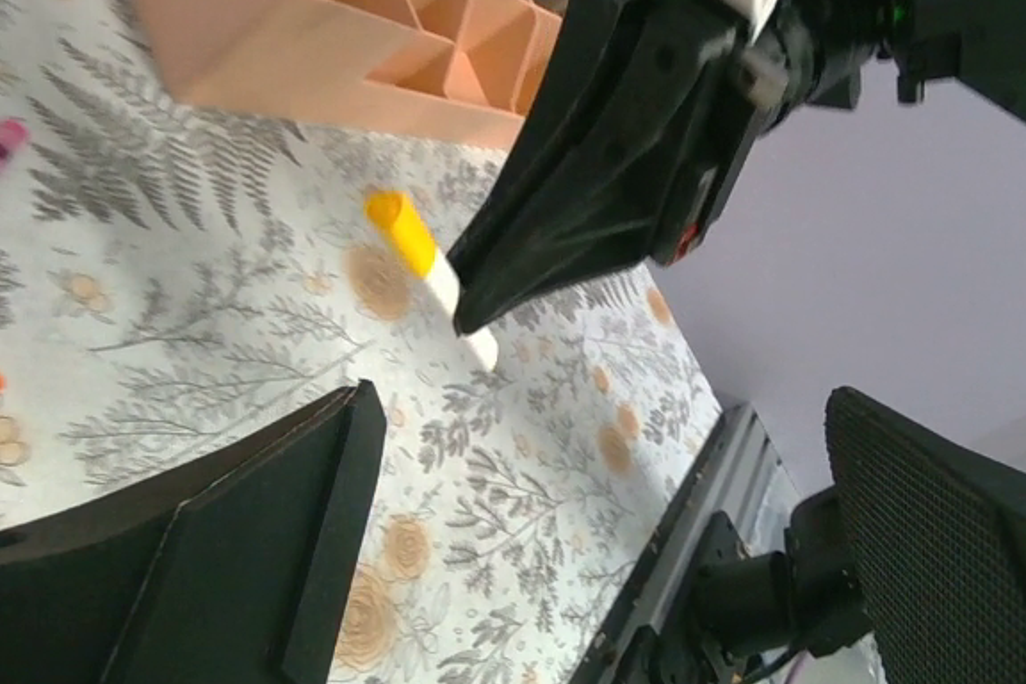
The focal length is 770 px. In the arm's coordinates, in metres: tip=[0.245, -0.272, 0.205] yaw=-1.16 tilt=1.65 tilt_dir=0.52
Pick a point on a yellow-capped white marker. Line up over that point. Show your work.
Yellow-capped white marker: at (387, 209)
Spot straight below the gripper: (72, 644)
Error right in the picture ~ -0.030 m, after correcting for the viewing angle (in raw pixels, the point is right of the landing spot)
Error up in the picture ~ 0.066 m
Picture right, in the arm's axes = (cos(yaw), sin(yaw)) = (cos(-1.16), sin(-1.16)) = (0.399, -0.917)
Picture up, in the arm's axes = (-sin(yaw), cos(yaw)) = (0.917, 0.399)
Move = error right * picture right + error up * picture up = -0.030 * (0.399, -0.917) + 0.066 * (0.917, 0.399) = (0.049, 0.054) m
Target = tip + move = (0.245, -0.272) + (0.049, 0.054) = (0.294, -0.218) m
Distance to move = sqrt(0.049**2 + 0.054**2) = 0.073 m
Already lined up (within 0.02 m)? 0.073 >= 0.02, so no
